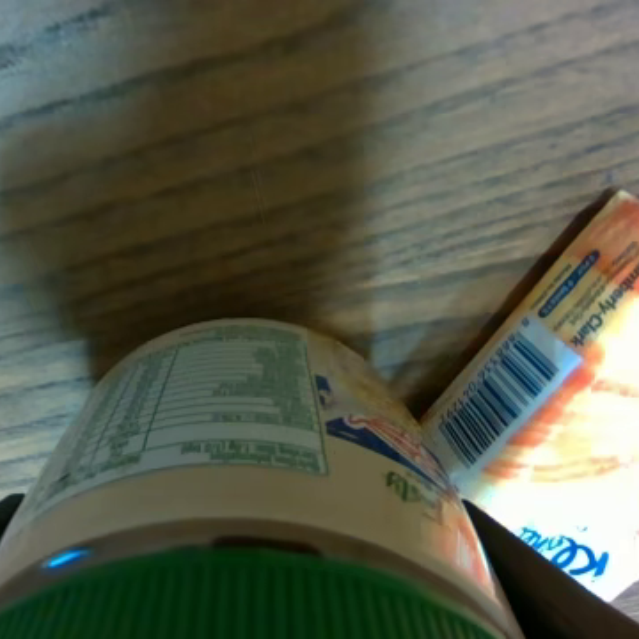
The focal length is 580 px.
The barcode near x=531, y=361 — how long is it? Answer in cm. 2.9
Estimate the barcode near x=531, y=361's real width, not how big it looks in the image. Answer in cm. 1.3
